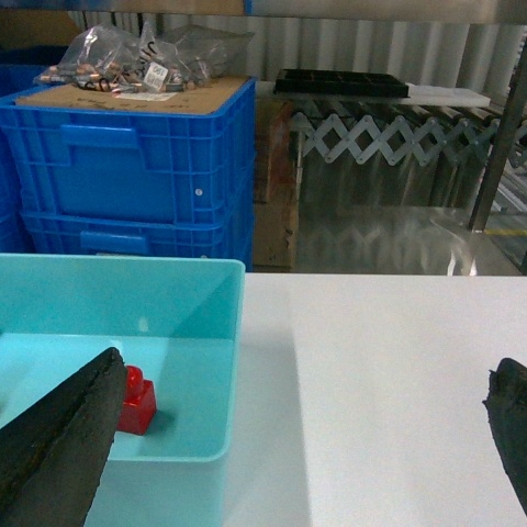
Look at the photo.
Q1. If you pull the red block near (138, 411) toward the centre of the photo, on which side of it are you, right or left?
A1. right

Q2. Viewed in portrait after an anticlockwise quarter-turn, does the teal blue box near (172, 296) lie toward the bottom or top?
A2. bottom

